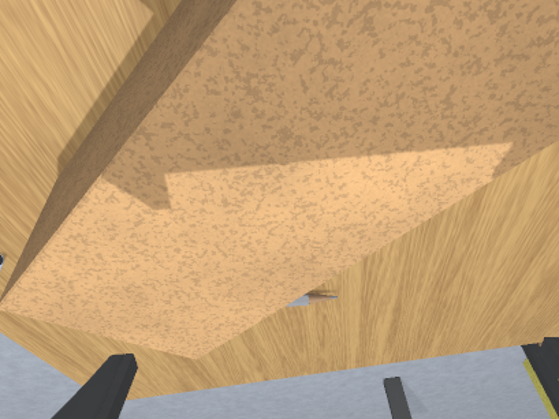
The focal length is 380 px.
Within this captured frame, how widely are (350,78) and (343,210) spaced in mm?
42

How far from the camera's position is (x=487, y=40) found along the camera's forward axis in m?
0.08

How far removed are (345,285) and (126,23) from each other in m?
0.21

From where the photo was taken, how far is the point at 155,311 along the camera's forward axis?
0.15m

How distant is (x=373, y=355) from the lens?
37.6 centimetres

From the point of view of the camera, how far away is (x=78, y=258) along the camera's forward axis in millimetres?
120

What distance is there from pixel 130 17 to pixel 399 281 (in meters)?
0.23

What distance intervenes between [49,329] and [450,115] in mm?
310

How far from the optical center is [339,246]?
0.13 metres

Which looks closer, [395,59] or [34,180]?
[395,59]

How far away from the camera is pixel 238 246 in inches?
4.81

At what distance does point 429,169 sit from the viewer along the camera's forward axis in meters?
0.10

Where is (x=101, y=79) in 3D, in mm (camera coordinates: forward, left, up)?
(152, 70, 51)

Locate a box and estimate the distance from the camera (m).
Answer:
[316,128], 0.092 m

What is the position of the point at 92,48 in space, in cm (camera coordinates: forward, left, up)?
(14.3, 6.9, 5.9)

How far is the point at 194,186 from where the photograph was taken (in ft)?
0.34
